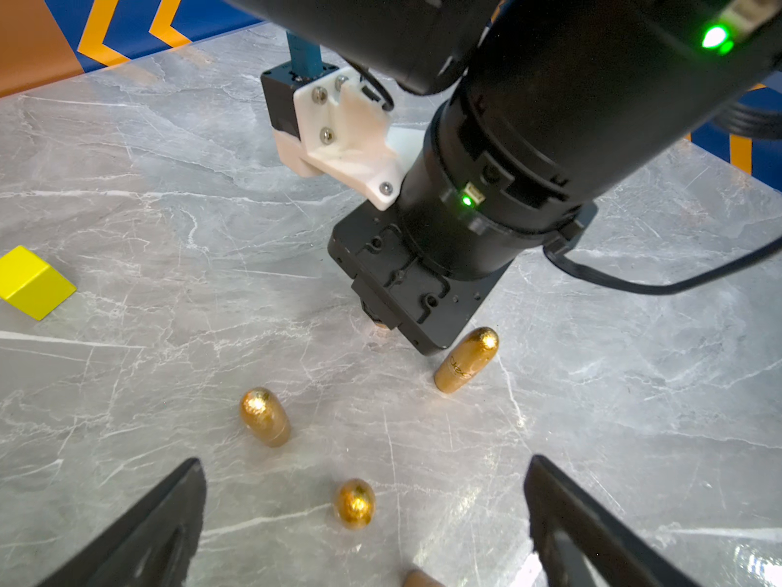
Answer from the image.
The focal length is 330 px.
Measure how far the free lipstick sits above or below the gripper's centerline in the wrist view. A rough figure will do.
Estimate: 4 centimeters down.

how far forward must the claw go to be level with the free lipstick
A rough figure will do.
Something like 2 centimeters.

